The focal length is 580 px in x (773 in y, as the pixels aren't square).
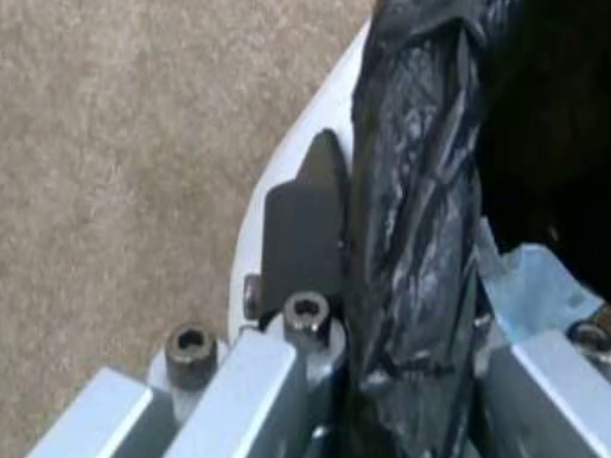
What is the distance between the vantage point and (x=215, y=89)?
39.4 centimetres

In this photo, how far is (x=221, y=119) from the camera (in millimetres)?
390

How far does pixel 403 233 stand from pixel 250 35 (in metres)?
0.35

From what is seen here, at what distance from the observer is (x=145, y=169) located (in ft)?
1.20

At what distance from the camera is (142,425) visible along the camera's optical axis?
0.08 meters

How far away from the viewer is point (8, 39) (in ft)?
1.17

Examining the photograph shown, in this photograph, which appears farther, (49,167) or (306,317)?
(49,167)

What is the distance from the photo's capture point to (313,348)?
0.09 meters

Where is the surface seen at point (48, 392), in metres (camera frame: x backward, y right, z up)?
(-0.317, -0.140, -0.067)

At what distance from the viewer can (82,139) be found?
35.6 cm

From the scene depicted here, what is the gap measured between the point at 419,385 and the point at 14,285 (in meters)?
0.30

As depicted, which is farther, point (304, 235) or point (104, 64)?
point (104, 64)

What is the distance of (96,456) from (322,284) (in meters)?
0.04

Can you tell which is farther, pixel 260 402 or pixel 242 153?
pixel 242 153

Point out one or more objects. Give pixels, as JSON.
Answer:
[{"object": "black bag", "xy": [438, 43]}]

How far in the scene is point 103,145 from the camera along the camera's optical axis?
1.179ft

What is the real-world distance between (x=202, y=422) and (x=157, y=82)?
1.089ft

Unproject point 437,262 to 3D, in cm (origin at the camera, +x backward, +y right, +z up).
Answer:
(-8.5, 1.9, -0.4)
